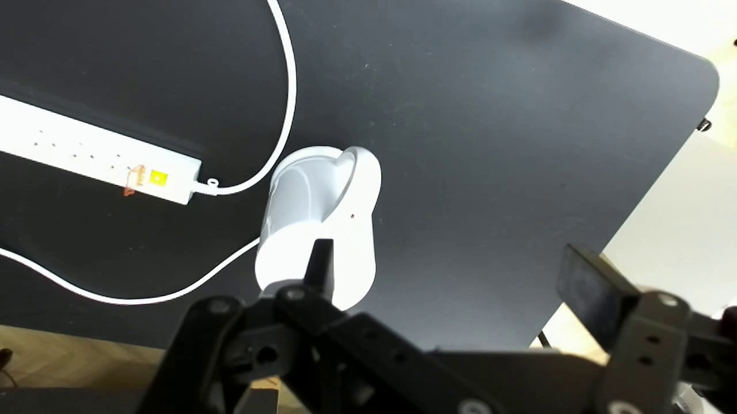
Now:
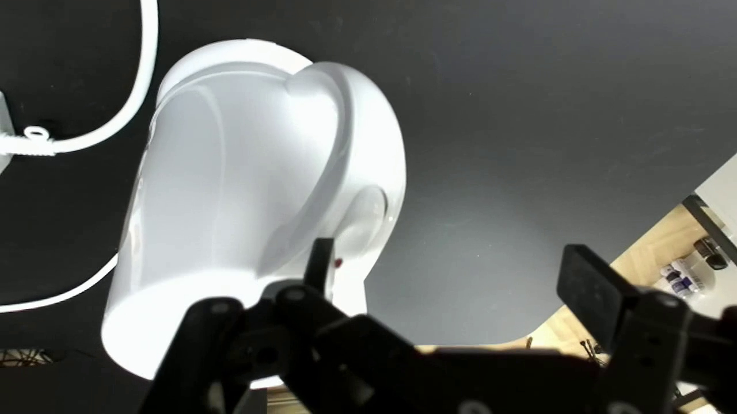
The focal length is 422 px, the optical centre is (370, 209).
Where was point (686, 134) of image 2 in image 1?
[573, 222]
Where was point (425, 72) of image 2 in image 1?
[414, 170]
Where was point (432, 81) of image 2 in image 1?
[418, 176]
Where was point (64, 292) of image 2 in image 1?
[171, 294]
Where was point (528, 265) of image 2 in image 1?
[487, 314]
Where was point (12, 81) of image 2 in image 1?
[208, 156]
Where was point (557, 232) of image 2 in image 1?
[503, 287]
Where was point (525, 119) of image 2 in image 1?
[472, 202]
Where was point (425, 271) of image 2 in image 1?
[412, 309]
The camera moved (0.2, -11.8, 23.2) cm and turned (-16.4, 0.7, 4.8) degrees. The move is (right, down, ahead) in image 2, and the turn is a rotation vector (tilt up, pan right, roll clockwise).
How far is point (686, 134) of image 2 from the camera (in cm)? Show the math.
Same point in image 1: (573, 222)
Lens distortion: small
With the camera's turn undone = (573, 222) rotated by (16.4, -0.7, -4.8) degrees = (570, 81)
Shift in x = 570 - 686 = -116 px
Pixels from centre = 570 - 370 = 200 px
Depth = (focal length * move right - pixels from centre * move ahead) / shift = (422 * 0.2 - 200 * 23.2) / (-116) = (84.4 - 4640) / (-116) = -4555.6 / (-116) = 39.3 cm
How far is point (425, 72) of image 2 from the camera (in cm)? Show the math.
Same point in image 1: (414, 170)
Lens distortion: small
With the camera's turn undone = (414, 170) rotated by (16.4, -0.7, -4.8) degrees = (403, 38)
Shift in y = 38 - 72 = -34 px
Pixels from centre = 38 - 209 = -171 px
Depth = (focal length * move down - pixels from centre * move ahead) / shift = (422 * (-11.8) - (-171) * 23.2) / (-34) = (-4979.6 - (-3967.2)) / (-34) = -1012.4 / (-34) = 29.8 cm
